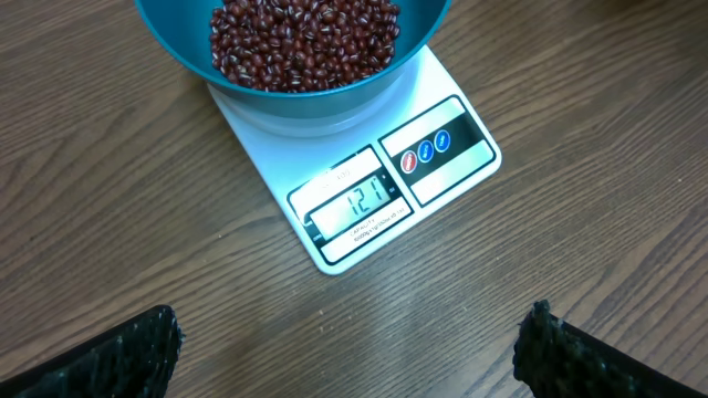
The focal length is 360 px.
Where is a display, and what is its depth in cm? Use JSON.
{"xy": [362, 199], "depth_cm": 24.0}
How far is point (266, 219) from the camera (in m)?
0.252
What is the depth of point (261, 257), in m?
0.246
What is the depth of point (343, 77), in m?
0.218
